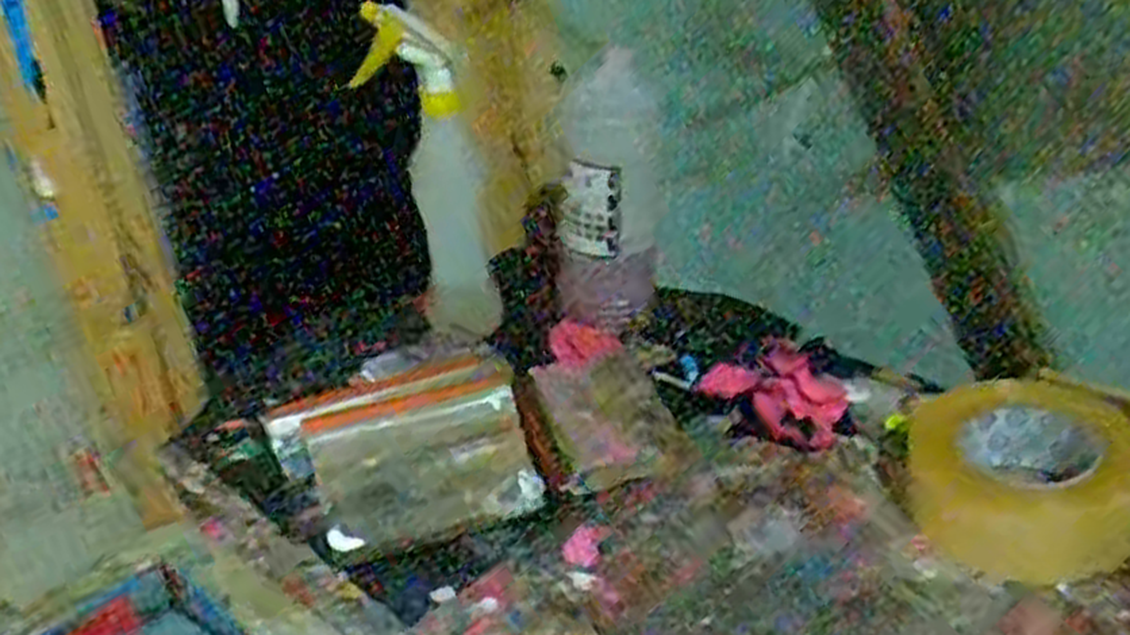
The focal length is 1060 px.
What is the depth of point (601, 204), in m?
0.793
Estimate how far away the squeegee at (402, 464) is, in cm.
70.0
